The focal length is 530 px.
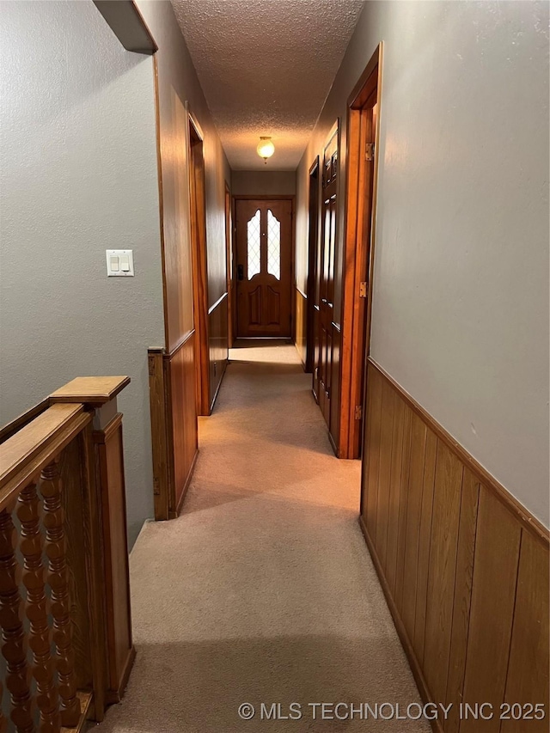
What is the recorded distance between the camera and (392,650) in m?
1.76

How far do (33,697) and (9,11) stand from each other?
2.54 metres

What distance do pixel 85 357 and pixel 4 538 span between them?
1566mm

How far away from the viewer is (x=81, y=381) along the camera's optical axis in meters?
1.46

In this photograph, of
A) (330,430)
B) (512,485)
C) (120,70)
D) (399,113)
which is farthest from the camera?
(330,430)

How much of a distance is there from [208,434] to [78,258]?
5.91 ft

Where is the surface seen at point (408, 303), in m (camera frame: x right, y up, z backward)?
(0.44, 0.21, -1.74)

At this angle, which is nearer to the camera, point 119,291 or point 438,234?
point 438,234

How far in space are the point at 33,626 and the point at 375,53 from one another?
2342 millimetres

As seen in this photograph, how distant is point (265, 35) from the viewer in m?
2.82

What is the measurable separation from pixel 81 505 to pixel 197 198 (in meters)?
2.88

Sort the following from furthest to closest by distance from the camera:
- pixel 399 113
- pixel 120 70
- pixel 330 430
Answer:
pixel 330 430 > pixel 120 70 > pixel 399 113

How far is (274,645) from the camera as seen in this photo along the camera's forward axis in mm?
1779

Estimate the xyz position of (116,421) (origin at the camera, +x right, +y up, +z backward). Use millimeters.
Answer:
(-449, -156, -1496)

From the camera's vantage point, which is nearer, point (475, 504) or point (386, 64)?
point (475, 504)

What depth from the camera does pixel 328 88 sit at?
12.1 ft

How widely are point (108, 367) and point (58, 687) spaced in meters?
1.43

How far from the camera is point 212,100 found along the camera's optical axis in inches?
159

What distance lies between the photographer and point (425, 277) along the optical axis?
1.55 metres

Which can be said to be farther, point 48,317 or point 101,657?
point 48,317

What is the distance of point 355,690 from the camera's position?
159 centimetres

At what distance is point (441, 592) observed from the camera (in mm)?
1424

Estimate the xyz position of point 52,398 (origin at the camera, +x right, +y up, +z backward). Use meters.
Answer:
(-0.55, -0.08, -1.31)
